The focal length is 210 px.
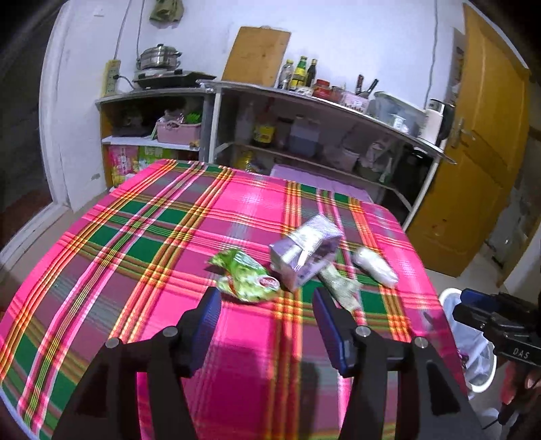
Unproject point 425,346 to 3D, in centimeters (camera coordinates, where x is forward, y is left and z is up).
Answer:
(5.6, -6.2, -4.3)

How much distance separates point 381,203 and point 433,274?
2.177 ft

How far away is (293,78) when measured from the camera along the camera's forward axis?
2.942ft

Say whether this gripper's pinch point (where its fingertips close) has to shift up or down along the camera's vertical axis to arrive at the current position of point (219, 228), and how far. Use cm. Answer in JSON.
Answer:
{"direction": "up", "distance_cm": 4.6}

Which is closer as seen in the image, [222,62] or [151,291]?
[151,291]

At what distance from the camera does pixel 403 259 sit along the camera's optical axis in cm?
30.8

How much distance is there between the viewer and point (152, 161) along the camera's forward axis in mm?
930

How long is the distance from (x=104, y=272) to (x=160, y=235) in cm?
9.1

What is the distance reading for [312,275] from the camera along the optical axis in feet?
0.745

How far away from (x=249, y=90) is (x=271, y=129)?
335mm

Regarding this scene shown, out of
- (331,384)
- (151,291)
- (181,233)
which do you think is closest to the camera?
(331,384)

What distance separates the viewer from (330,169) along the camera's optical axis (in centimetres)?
109.8

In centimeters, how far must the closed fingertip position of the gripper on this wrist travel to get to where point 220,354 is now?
7.7

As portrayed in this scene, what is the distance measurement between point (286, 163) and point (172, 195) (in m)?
0.936

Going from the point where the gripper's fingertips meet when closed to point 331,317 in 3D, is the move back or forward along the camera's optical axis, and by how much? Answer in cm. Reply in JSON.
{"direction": "back", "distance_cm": 4.5}

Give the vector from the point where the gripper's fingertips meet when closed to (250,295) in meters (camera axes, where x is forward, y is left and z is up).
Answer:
(0.056, 0.017, -0.020)

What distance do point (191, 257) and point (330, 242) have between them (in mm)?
154

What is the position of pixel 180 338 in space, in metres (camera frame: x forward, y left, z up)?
(0.071, 0.036, -0.041)

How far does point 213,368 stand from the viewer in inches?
5.47

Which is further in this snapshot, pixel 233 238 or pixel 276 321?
pixel 233 238

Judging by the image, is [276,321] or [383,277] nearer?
[276,321]

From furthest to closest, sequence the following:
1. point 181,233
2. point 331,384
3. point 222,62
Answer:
point 222,62, point 181,233, point 331,384

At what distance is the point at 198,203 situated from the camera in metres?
0.319

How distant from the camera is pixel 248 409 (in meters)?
0.117

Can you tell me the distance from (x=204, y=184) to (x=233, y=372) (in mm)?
324

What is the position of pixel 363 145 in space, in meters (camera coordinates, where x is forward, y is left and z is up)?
(1.029, -0.550, 0.529)

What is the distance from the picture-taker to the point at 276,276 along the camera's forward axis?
0.758 feet
